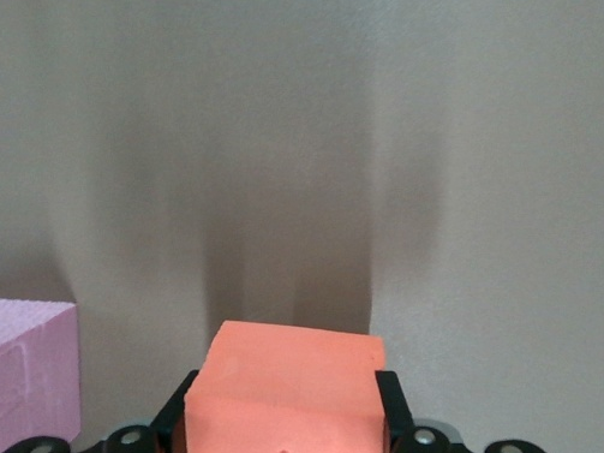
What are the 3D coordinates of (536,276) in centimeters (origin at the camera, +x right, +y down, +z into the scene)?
(9.8, 2.1, 19.0)

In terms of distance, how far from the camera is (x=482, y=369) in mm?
198

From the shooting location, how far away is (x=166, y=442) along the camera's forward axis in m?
0.121

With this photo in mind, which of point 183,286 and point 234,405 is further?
point 183,286

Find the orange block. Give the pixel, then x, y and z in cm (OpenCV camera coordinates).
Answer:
(280, 422), at (-0.6, 5.4, 12.8)

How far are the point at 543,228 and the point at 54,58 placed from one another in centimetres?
21.2

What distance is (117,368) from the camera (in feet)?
0.693

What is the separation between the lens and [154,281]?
0.669ft

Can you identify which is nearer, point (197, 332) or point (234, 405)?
point (234, 405)

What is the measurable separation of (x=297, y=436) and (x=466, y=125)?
0.434 feet

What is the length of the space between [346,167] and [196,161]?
0.062 metres

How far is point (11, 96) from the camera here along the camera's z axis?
19.8cm

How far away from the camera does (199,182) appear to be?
7.73 inches

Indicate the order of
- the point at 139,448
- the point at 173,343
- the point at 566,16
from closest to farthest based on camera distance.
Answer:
the point at 139,448
the point at 566,16
the point at 173,343

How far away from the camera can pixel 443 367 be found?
0.652ft

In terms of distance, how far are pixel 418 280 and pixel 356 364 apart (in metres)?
0.056

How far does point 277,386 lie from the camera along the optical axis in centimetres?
13.7

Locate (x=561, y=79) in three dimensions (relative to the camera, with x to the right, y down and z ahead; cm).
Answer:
(10.2, -5.8, 18.0)
